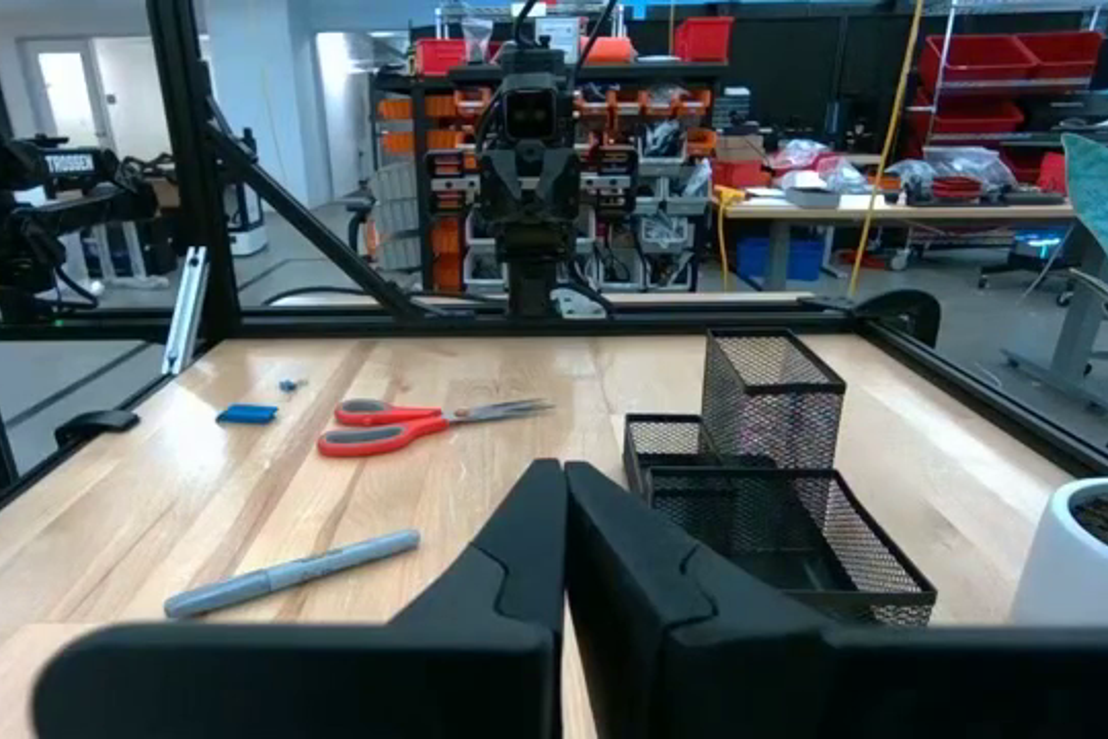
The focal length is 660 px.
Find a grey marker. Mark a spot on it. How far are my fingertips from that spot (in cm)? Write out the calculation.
Where the fingertips would meet: pixel (558, 485), depth ≈ 10.9 cm
Grey marker: pixel (255, 584), depth ≈ 34.8 cm
Forward = object depth − fingertip depth = 34.8 − 10.9 = 23.9 cm
Right of the fingertips ≈ -13.7 cm
Down from the fingertips ≈ 9.3 cm
Straight-line distance = √(forward² + right² + down²) = √(23.9² + (-13.7)² + 9.3²) = 29.1 cm
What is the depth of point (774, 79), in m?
4.178
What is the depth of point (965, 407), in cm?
54.8
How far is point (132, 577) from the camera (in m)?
0.365
